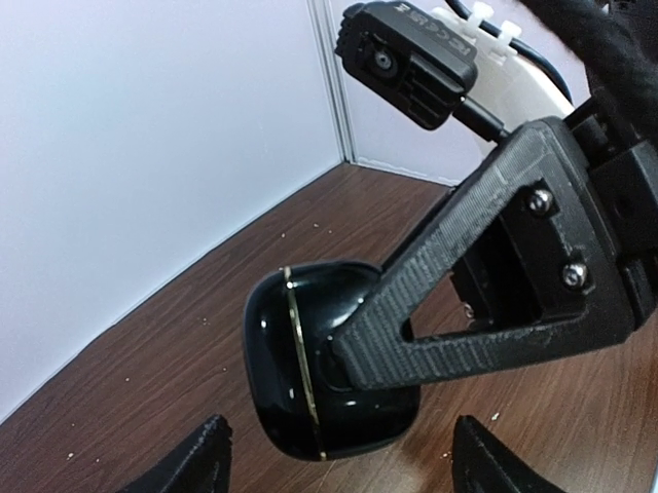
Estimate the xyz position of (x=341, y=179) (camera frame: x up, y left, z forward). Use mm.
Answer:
(163, -9, 711)

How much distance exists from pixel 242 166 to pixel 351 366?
609 millimetres

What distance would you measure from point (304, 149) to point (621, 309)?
2.338 feet

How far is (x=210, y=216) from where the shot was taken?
1.985ft

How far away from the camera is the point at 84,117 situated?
388 millimetres

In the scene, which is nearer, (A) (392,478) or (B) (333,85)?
(A) (392,478)

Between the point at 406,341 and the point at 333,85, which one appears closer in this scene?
the point at 406,341

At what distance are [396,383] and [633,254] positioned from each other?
0.246ft

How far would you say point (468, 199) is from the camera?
8.0 cm

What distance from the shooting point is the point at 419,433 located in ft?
0.950

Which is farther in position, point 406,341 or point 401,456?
point 401,456

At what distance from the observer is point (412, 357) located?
7.8cm

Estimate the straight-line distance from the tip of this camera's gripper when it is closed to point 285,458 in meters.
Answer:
0.250

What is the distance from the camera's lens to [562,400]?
10.83 inches

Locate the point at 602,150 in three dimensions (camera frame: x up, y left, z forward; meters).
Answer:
(0.031, -0.076, 0.076)

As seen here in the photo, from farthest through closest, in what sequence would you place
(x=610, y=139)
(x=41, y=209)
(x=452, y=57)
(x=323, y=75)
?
(x=323, y=75) → (x=41, y=209) → (x=452, y=57) → (x=610, y=139)

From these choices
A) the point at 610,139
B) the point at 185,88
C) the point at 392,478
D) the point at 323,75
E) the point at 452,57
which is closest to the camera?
the point at 610,139

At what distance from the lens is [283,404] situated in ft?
0.265

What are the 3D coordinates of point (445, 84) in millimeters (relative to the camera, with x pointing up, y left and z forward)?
(58, -36, 103)

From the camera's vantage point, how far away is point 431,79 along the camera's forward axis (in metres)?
0.105

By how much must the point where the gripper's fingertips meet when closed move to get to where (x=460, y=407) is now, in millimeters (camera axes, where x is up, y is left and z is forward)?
(-93, -118, 209)

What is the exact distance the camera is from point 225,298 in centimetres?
48.8

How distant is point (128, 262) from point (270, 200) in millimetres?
311

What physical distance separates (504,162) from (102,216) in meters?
0.558

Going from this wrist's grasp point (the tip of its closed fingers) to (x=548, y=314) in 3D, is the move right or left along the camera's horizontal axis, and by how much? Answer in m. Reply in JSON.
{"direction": "right", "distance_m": 0.059}

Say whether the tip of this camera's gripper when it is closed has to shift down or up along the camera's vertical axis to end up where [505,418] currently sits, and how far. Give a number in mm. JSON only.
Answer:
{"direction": "down", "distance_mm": 101}

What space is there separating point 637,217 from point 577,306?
0.030 meters
